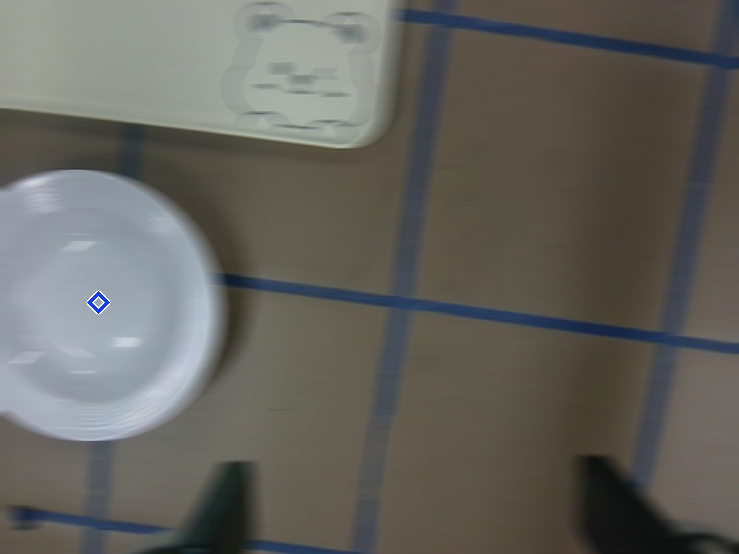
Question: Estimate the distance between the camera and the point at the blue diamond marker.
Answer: 462 millimeters

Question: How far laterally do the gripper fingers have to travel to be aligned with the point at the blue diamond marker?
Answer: 248 millimeters to the left

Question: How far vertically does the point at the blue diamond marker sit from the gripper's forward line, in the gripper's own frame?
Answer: 2 millimeters up

